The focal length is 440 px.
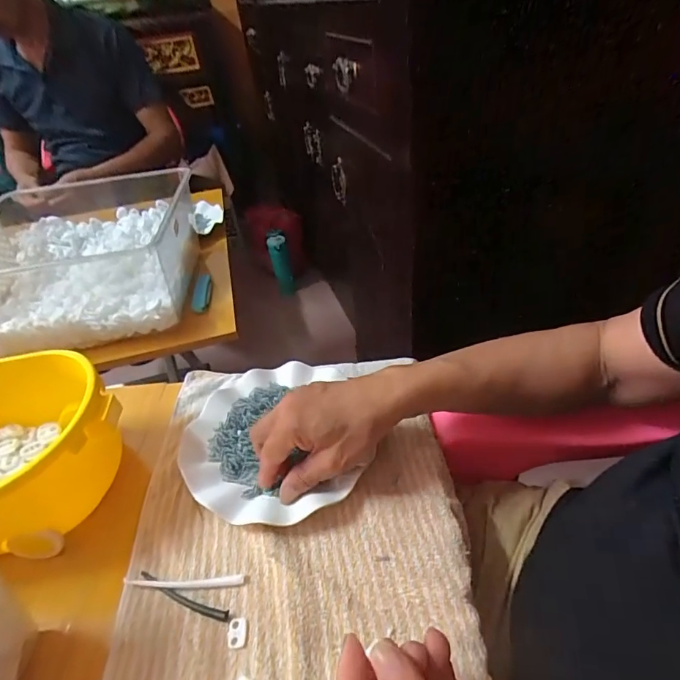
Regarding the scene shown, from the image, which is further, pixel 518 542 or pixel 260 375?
pixel 260 375

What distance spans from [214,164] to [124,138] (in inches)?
21.13

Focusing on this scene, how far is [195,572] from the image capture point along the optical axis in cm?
35.2

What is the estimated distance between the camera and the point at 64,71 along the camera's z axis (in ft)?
3.65

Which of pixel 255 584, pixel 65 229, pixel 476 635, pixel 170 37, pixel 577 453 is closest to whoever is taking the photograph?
pixel 476 635

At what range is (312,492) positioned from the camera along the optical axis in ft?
1.23

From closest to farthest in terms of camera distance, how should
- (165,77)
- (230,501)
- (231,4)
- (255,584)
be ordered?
(255,584) → (230,501) → (165,77) → (231,4)

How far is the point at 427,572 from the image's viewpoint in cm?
33.5

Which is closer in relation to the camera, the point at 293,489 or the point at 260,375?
the point at 293,489

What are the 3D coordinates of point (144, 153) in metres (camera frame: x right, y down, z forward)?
(-0.545, -0.521, 1.220)

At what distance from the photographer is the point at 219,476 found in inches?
16.08

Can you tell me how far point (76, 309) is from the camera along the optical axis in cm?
58.5

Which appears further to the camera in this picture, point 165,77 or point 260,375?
point 165,77

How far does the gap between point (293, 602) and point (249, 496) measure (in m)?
0.10

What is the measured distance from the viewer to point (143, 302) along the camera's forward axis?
1.949ft

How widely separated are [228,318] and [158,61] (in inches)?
50.13

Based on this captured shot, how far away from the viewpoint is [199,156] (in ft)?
5.73

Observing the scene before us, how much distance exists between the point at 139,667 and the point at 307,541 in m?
0.14

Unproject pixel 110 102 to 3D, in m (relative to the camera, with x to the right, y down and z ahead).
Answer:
(-0.628, -0.650, 1.200)

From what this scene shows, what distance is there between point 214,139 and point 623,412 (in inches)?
68.24

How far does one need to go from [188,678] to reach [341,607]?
0.11 metres

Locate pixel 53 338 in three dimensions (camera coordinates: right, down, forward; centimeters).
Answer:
(-37.4, -0.2, 57.7)

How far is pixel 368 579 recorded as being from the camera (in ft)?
1.10
